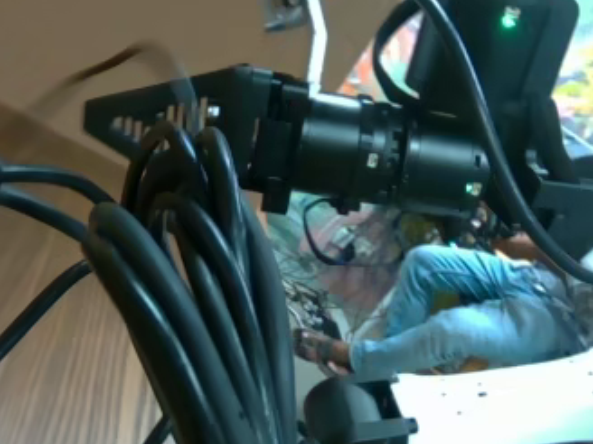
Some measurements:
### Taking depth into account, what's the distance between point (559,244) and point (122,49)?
roughly 25.4 inches

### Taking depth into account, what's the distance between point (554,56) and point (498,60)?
roughly 1.2 inches

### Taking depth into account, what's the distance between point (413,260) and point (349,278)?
roughly 37.2 inches

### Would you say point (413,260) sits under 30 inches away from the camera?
no

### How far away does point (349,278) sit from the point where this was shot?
roughly 110.6 inches

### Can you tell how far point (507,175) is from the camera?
roughly 11.9 inches

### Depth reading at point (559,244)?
roughly 13.2 inches

